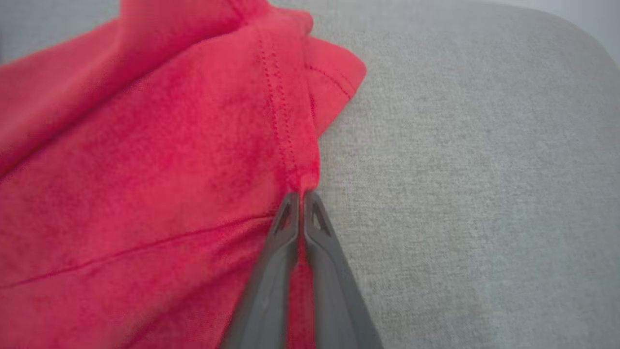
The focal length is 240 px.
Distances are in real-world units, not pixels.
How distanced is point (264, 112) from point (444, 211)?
0.103 metres

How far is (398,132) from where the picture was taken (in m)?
0.134

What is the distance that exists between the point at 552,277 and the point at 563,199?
4.9cm

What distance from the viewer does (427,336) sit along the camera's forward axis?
0.315ft

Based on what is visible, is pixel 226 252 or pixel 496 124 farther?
pixel 496 124

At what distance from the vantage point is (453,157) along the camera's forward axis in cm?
13.2

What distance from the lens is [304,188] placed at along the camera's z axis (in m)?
0.115

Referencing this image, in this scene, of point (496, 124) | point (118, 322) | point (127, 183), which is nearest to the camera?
point (118, 322)

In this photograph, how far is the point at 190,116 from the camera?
0.387ft

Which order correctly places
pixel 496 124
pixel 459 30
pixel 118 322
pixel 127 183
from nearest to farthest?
pixel 118 322
pixel 127 183
pixel 496 124
pixel 459 30

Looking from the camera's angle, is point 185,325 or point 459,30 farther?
point 459,30

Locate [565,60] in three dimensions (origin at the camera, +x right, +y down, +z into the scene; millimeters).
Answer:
(212, -95, 192)

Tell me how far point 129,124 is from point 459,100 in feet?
0.607

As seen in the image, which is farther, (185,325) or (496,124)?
(496,124)

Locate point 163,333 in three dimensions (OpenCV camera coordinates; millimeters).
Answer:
(-60, 65, 91)

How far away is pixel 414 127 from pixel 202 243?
4.96 inches

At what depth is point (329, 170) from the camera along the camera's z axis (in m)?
0.119

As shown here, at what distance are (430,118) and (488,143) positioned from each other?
0.122ft

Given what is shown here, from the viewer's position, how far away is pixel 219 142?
0.117 meters

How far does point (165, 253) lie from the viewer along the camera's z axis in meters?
0.102

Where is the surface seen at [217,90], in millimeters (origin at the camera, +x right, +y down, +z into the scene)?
(-44, -40, 115)

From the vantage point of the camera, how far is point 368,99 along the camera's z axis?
141 millimetres

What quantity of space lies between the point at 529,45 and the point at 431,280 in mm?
213
